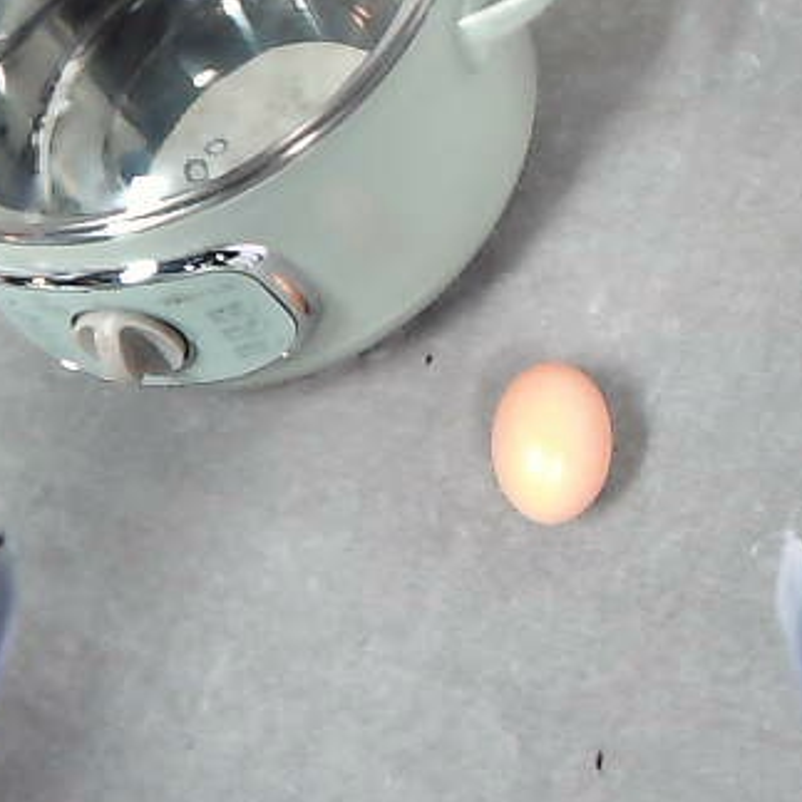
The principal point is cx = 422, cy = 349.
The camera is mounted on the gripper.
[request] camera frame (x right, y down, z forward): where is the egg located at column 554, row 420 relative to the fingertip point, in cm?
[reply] (4.6, -0.1, 25.3)
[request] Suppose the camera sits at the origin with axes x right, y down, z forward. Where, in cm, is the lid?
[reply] (-14.2, -11.7, 50.6)
